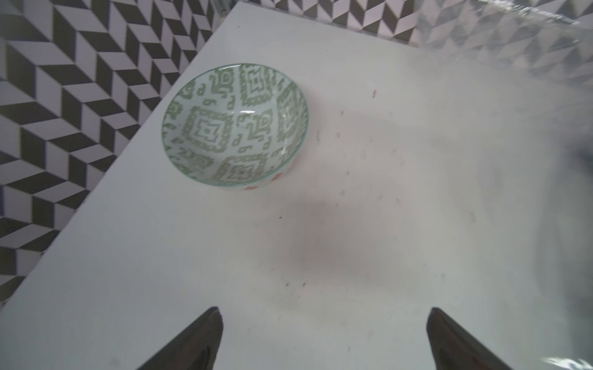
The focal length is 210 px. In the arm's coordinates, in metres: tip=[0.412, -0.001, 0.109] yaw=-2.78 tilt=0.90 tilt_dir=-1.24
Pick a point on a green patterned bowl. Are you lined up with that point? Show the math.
Green patterned bowl: at (235, 122)
Where the gripper would land if it went straight down: (302, 301)
Gap right in the image ≈ -0.081 m
Gap up in the image ≈ 0.182 m
Image right, in the arm's axes = (cos(yaw), sin(yaw)) = (cos(-2.78), sin(-2.78)) = (-0.935, -0.354)
Image up, in the arm's axes = (-sin(yaw), cos(yaw)) = (0.354, -0.935)
Move = gap right × image right + gap up × image up = -0.081 × (-0.935, -0.354) + 0.182 × (0.354, -0.935) = (0.140, -0.141) m
New position = tip + move = (0.412, -0.001) + (0.140, -0.141) = (0.552, -0.142) m
Distance to move = √(0.140² + (-0.141)²) = 0.199 m
Lined up (within 0.02 m)? 0.199 ≥ 0.02, so no
